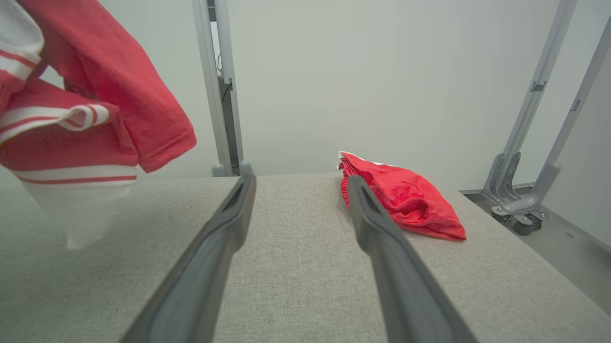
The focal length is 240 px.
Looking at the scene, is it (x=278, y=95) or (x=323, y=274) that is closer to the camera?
(x=323, y=274)

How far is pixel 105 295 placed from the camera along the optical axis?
0.21 meters

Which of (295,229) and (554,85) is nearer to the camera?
(295,229)

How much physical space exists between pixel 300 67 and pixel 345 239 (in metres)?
0.53

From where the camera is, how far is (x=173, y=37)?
582 millimetres

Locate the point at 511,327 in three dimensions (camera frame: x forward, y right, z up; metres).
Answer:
(0.193, 0.184, -0.141)

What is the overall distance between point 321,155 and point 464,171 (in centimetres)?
57.5

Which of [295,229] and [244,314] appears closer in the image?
[244,314]

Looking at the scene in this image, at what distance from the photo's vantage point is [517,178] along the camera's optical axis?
35.79 inches

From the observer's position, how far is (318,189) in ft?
1.30

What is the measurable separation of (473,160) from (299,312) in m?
0.94

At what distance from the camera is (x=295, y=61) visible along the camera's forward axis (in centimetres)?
65.1

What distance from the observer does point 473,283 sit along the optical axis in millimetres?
235

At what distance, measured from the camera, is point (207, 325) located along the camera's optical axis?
0.06 m

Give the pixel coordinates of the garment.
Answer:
(95, 119)

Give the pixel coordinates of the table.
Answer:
(295, 286)

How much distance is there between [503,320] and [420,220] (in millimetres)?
118

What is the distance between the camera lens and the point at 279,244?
0.28 metres

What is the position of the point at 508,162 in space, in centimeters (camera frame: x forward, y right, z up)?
(86.4, 78.2, 2.6)
